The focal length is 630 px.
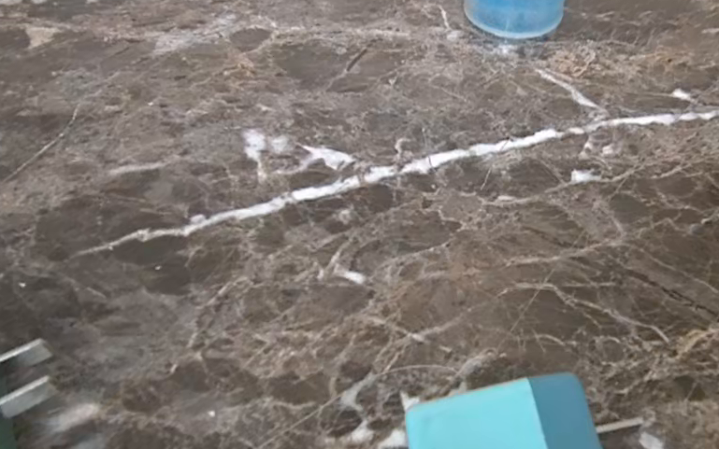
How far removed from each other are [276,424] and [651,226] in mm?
141

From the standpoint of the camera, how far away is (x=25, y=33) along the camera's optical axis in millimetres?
316

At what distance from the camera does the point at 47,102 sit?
28.3 cm

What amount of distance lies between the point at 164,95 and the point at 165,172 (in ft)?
0.140

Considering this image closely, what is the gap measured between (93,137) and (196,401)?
12.0 cm

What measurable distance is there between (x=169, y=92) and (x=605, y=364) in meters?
0.199

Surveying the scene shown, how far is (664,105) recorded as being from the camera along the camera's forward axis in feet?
0.828

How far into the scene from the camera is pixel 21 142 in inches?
10.56

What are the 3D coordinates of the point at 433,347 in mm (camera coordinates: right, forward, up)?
(24, 190, -36)

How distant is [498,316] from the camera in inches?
7.66

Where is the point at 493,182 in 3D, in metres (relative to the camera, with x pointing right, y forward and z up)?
(0.052, 0.233, 0.014)

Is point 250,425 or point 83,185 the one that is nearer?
point 250,425

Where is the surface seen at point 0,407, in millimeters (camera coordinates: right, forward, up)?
(-85, 178, -44)

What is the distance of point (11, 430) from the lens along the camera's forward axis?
0.595 ft

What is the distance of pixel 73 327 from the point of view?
21.1 centimetres

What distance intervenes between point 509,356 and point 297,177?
0.337ft

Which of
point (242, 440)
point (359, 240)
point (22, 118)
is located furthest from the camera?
point (22, 118)

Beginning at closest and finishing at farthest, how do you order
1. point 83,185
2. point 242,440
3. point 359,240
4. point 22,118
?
1. point 242,440
2. point 359,240
3. point 83,185
4. point 22,118

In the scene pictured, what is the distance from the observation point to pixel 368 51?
0.957 ft

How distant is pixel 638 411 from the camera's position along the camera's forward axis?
167 millimetres

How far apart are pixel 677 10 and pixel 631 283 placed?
0.560 ft

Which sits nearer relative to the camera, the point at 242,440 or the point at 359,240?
the point at 242,440
